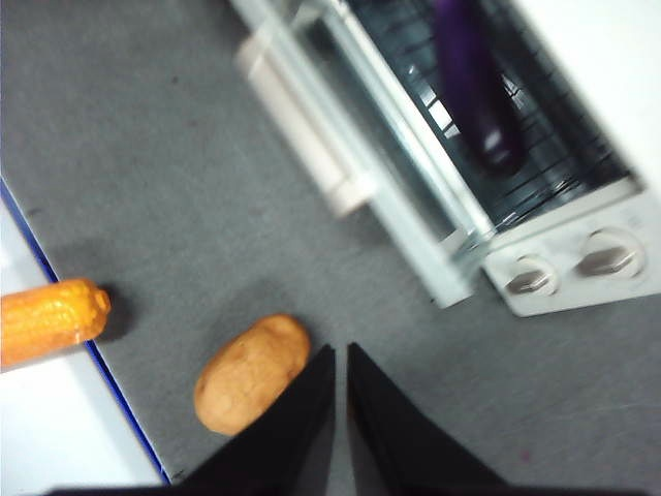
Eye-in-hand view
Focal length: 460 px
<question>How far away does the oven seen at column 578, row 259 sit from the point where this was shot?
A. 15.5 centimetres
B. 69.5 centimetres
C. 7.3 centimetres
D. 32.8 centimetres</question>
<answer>D. 32.8 centimetres</answer>
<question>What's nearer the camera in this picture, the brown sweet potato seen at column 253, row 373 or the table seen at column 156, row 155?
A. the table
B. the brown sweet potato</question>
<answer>B. the brown sweet potato</answer>
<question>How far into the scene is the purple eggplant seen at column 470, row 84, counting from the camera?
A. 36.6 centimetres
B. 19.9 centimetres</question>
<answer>A. 36.6 centimetres</answer>
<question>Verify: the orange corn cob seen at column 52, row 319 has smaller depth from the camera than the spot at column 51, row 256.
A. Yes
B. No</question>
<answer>A. Yes</answer>
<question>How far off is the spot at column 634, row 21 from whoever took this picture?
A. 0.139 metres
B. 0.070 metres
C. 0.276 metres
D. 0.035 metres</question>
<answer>C. 0.276 metres</answer>
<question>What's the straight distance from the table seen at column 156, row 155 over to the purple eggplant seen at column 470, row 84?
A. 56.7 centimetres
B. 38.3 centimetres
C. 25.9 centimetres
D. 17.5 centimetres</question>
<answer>C. 25.9 centimetres</answer>
